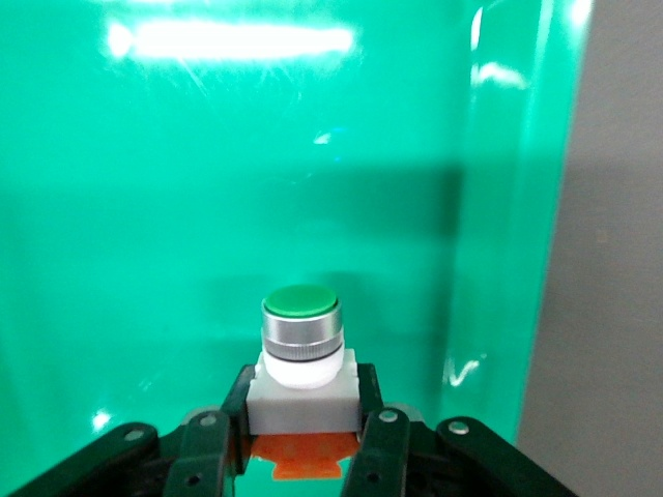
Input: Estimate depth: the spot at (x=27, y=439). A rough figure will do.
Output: 21 cm
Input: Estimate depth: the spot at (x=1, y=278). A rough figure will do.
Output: 19 cm
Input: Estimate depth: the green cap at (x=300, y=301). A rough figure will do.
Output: 14 cm
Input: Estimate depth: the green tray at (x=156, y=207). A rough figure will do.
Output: 17 cm
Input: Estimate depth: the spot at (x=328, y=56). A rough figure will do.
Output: 15 cm
